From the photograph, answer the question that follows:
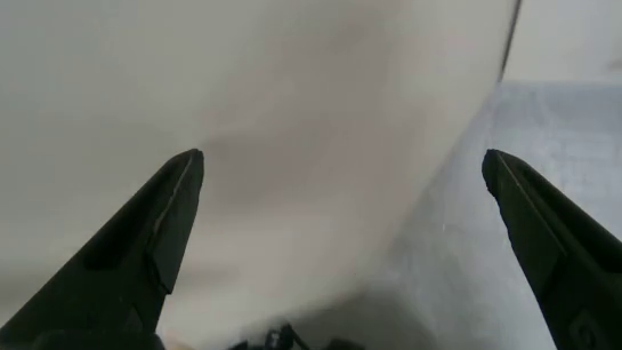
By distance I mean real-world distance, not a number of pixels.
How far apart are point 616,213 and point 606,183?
1.77 inches

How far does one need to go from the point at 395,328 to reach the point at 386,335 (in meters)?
0.020

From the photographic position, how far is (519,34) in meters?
0.406

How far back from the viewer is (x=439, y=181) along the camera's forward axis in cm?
63.5

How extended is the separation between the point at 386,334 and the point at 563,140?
0.425m

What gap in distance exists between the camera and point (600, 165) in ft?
1.811

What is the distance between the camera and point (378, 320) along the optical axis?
63.3cm

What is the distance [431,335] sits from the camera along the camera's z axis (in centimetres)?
59.5

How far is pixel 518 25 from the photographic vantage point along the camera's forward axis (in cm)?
39.0

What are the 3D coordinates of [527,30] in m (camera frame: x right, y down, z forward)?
(0.236, -0.157, 0.396)

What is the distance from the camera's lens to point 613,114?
0.558 meters

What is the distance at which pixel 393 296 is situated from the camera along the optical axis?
63.3 cm

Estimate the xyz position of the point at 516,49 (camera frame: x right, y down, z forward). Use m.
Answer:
(0.246, -0.150, 0.437)

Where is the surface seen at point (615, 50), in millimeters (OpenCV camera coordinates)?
(341, -139, 405)

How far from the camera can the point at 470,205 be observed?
61.7 centimetres
